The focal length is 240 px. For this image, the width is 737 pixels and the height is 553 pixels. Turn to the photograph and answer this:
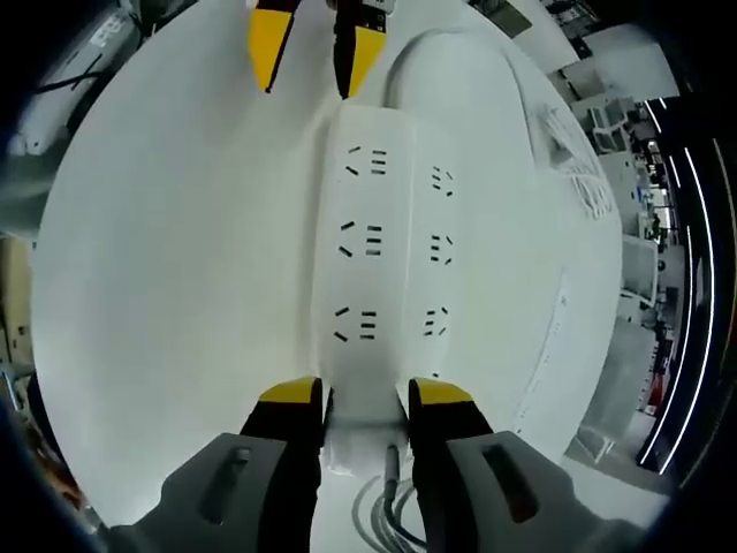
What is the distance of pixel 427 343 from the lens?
0.143m

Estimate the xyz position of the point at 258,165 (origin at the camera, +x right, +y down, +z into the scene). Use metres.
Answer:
(-0.068, -0.069, 0.130)

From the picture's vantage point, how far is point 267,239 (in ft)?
0.445

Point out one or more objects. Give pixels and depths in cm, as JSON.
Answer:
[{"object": "desk", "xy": [161, 265], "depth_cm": 11.1}]

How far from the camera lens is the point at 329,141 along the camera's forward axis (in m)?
0.128

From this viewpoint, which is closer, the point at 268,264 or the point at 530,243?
the point at 268,264

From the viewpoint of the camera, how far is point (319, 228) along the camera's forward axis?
13.0 centimetres

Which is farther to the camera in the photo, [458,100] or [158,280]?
[458,100]

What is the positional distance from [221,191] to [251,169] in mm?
23

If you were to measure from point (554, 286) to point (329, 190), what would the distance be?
0.297 m

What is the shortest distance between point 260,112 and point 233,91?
0.108 ft

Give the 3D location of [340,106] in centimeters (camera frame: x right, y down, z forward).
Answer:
(-1.9, -12.3, 14.5)

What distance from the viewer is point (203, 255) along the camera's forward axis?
4.79 inches

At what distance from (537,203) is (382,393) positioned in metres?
0.268

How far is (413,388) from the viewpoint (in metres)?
0.097

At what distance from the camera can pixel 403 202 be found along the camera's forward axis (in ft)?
0.420

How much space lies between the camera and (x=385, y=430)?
8.6 cm

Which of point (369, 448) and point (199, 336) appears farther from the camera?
point (199, 336)
